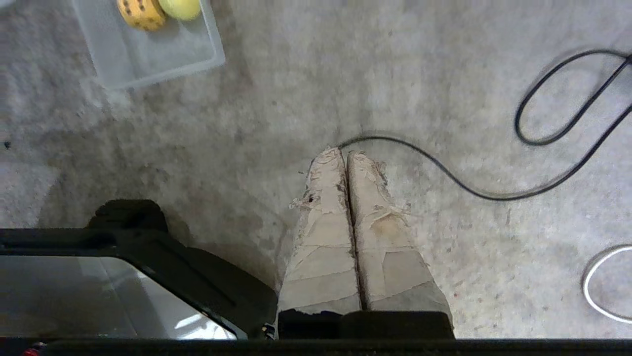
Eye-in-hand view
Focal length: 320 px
**Question:** Under 41 inches from the camera, pixel (541, 116)? Write 1 for yes and 0 for no.
**Answer:** 1

**Question:** Estimate the distance from the camera to pixel (74, 50). Answer in inches.
**Answer:** About 20.8 inches.

**Question:** How far is pixel (425, 65) from me, looking through this camera (inches)?
**Answer:** About 20.0 inches.

**Question:** What is the Euclidean distance between pixel (541, 116) and pixel (203, 131) (inches)?
**Answer:** About 22.2 inches.

**Question:** Give the depth of pixel (63, 135) relative to the camera. Answer in inches.
**Answer:** About 21.9 inches.

**Question:** Is pixel (355, 66) out past 30 inches from the camera? Write 1 for yes and 0 for no.
**Answer:** 0

